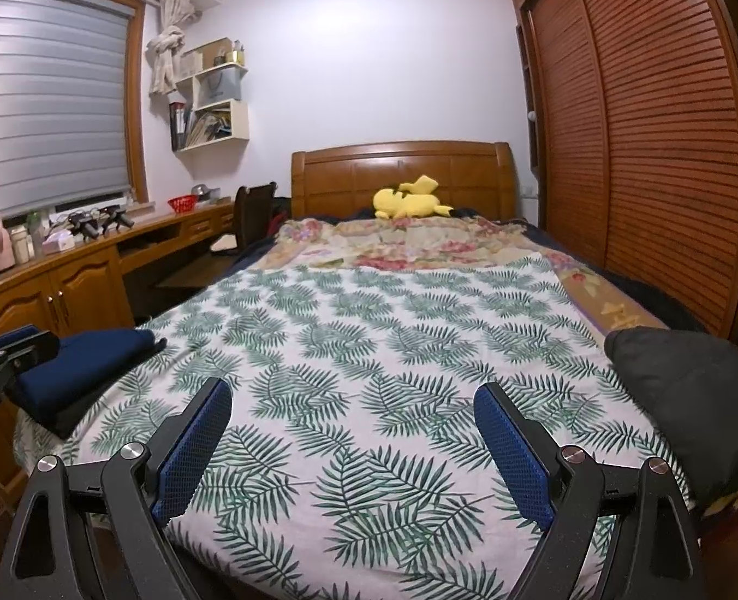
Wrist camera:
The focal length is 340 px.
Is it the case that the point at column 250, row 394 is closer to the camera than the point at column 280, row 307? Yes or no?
yes

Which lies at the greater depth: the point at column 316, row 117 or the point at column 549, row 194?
point at column 316, row 117

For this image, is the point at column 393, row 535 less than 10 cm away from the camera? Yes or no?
no

